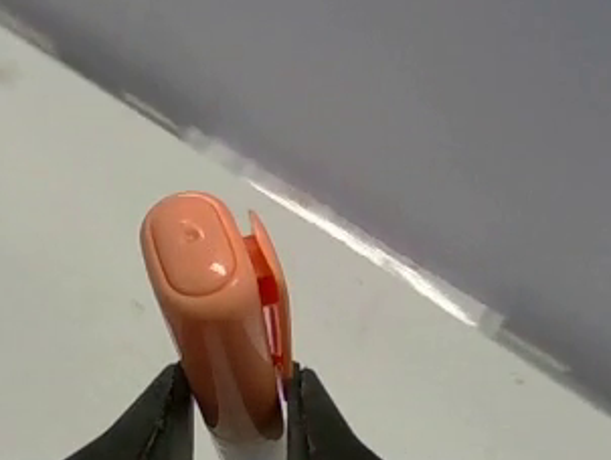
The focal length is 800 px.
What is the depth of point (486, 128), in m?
0.575
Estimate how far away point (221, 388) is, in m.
0.127
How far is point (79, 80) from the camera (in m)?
0.701
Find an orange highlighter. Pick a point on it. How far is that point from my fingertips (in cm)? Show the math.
Where the fingertips would meet: at (242, 388), depth ~ 14.9 cm
Orange highlighter: at (215, 272), depth ~ 11.0 cm
Forward = object depth - fingertip depth = 11.0 - 14.9 = -3.9 cm
Right of the fingertips ~ -0.2 cm
Down from the fingertips ~ -2.0 cm
Distance = sqrt(forward**2 + right**2 + down**2) = sqrt((-3.9)**2 + (-0.2)**2 + (-2.0)**2) = 4.4 cm
